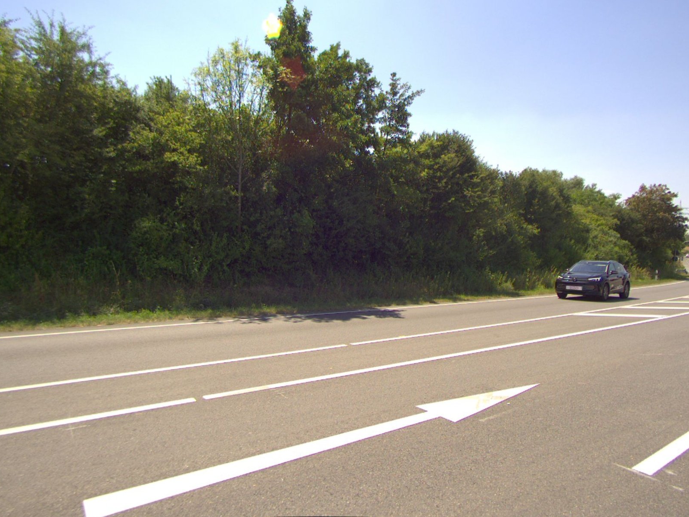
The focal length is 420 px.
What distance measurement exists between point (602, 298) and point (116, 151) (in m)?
18.2

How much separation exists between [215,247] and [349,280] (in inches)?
220

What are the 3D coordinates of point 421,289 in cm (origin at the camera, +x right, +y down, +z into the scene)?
(338, 133, 1903)

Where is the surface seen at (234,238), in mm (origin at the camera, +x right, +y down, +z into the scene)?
(-3782, -639, 14278)

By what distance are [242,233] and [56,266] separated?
5.51 metres

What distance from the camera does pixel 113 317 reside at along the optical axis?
9.22m

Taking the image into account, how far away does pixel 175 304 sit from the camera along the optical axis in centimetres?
1139

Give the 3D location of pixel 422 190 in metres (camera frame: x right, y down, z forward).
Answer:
(3.97, -3.36, 21.98)

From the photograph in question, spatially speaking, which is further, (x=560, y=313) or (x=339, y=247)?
(x=339, y=247)

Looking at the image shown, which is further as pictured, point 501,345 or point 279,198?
point 279,198

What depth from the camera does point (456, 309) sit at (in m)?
12.6

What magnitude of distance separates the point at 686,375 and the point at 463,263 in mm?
17397

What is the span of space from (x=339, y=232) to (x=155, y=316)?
907 centimetres

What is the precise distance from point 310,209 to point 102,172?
7.04 meters

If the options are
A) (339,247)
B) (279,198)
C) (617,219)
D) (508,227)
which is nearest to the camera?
(279,198)

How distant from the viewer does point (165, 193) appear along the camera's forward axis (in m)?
14.2

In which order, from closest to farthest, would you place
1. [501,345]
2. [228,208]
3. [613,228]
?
[501,345] → [228,208] → [613,228]

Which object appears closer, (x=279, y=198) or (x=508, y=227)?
(x=279, y=198)

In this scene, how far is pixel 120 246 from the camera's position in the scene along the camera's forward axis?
12665 millimetres

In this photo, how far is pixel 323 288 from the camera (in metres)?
15.9

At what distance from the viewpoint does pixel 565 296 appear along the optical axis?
1818 centimetres

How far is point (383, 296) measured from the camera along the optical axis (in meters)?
16.1

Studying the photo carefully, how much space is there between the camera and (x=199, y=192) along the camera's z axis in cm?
1344
